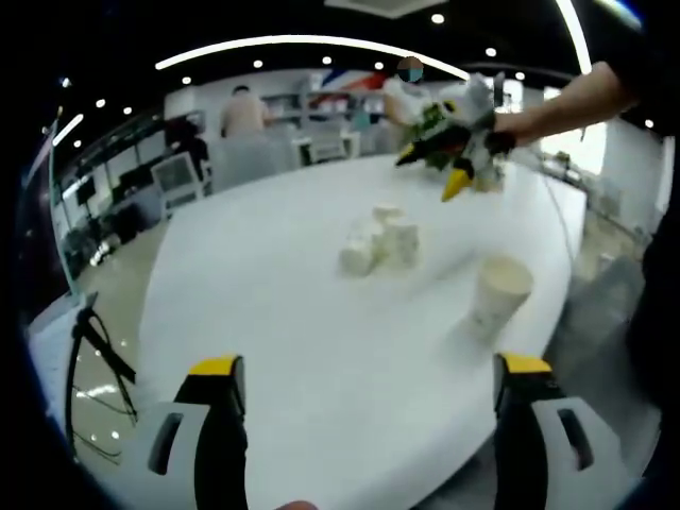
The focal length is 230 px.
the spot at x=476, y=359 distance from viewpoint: 9 inches.
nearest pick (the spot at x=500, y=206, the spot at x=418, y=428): The spot at x=418, y=428.
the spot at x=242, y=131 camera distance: 69 inches.
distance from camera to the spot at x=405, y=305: 13 inches.
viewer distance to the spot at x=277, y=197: 29 inches.
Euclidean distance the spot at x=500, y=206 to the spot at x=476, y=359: 24 inches.
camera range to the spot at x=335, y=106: 169 inches.
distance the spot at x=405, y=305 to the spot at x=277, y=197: 25 inches.
